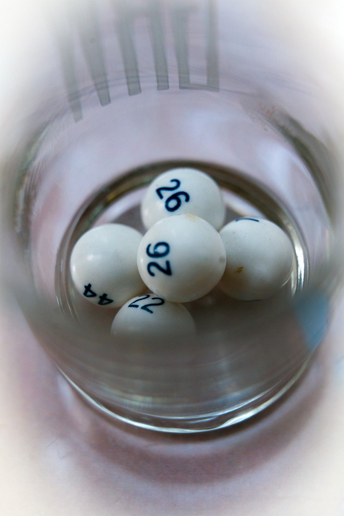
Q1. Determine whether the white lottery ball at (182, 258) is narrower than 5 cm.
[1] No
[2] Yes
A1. [2] Yes

